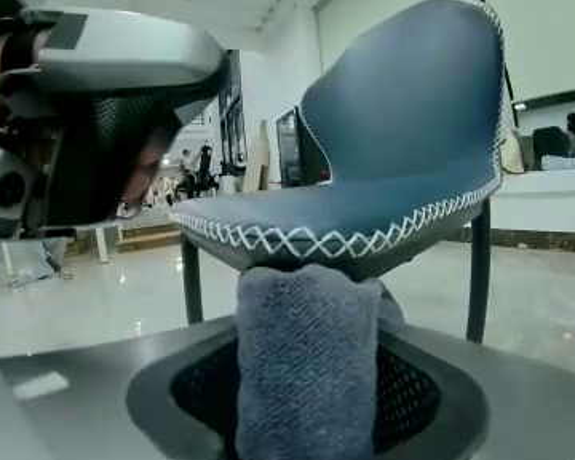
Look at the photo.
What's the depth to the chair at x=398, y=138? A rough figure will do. About 40 cm
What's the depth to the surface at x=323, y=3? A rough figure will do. About 209 cm
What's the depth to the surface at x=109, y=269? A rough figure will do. About 171 cm
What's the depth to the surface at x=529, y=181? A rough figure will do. About 84 cm
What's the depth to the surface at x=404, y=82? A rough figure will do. About 36 cm
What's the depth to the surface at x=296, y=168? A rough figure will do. About 188 cm
